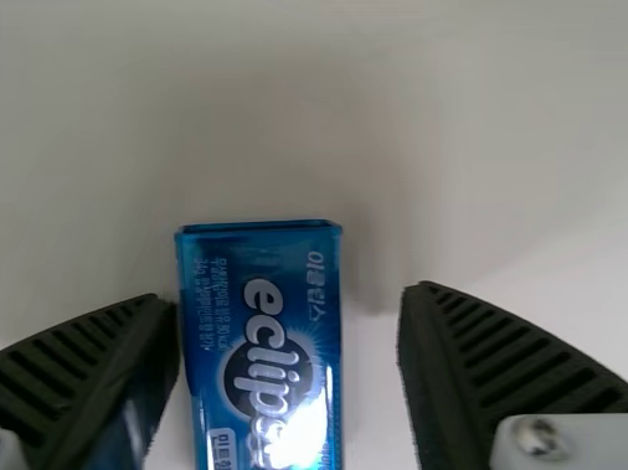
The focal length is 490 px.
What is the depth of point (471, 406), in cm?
7.8
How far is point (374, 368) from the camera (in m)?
0.131
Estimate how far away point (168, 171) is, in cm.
10.9
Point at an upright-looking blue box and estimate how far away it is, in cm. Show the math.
Position in the image: (260, 280)
Endpoints: (187, 379), (340, 372)
Size in pixels = sqrt((340 - 187)^2 + (379 - 372)^2) = 153 px
True size: about 3.5 cm
Depth = focal length * true size / size in pixels = 490 * 3.5 / 153 = 11.2 cm
